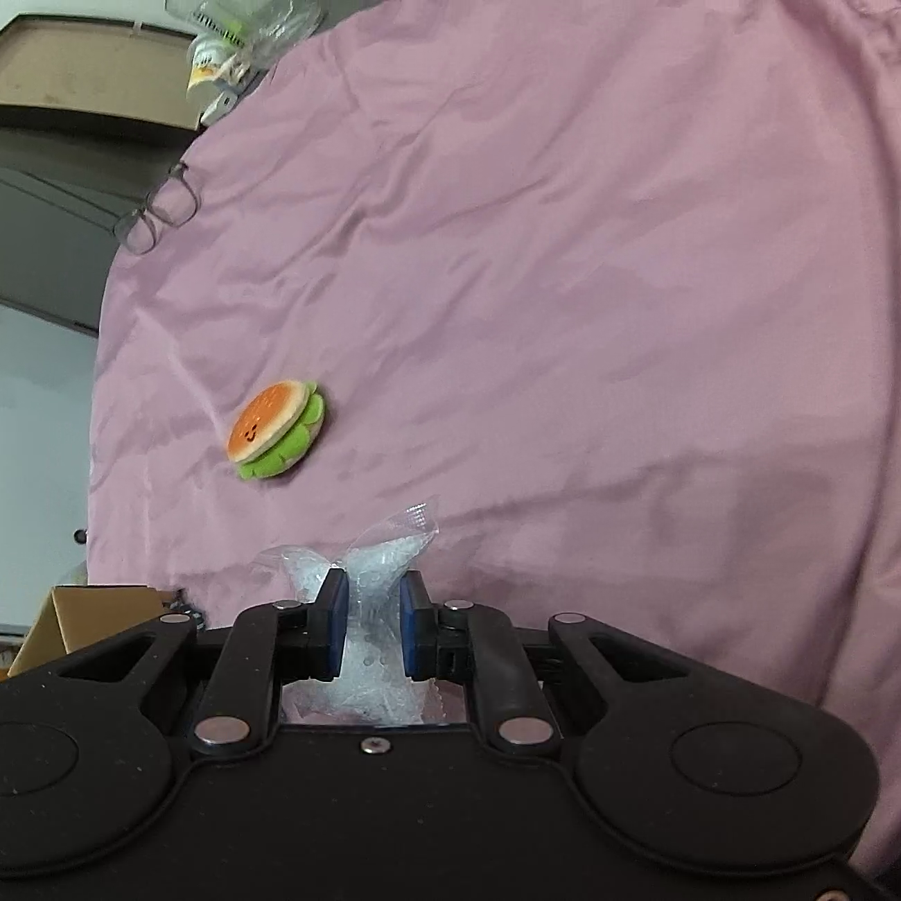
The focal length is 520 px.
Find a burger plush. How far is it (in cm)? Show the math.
Location: (274, 433)
Opposite edges: (237, 468), (316, 389)
Span in the image = sqrt((316 - 237)**2 + (468 - 389)**2) = 112 px
Physical span ~ 5.9 cm
Depth = focal length * physical span / span in the image = 520 * 5.9 / 112 = 27.4 cm
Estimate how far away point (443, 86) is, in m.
0.265
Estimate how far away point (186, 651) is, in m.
0.082
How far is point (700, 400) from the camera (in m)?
0.152
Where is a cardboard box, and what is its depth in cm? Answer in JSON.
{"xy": [77, 617], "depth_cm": 25.6}
